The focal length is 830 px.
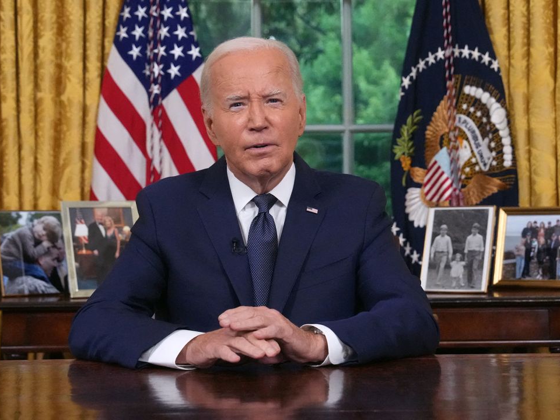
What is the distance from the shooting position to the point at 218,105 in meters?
2.18

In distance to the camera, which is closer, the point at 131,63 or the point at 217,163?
the point at 217,163

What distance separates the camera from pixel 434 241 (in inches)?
137

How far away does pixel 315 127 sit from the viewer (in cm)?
433

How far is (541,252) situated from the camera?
342cm

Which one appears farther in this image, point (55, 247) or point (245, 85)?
point (55, 247)

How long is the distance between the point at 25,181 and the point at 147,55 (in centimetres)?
81

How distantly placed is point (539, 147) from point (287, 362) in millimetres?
2399

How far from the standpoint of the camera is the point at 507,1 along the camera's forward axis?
12.6 ft

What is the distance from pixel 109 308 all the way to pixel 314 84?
264cm

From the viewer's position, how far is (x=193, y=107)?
3.88 meters

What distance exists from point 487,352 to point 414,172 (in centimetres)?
87

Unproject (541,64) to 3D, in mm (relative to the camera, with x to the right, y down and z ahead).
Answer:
(1178, -657, 3761)

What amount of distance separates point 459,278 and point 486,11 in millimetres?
1303

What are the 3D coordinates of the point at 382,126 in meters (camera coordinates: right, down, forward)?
(0.53, -0.43, 4.31)

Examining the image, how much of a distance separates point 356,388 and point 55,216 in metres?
2.38

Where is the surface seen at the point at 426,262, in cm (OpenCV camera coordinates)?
(61, 22, 344)

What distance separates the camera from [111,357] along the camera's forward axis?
1750mm

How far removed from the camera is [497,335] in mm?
3114

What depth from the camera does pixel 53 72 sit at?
3838 millimetres

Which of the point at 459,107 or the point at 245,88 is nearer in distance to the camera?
the point at 245,88
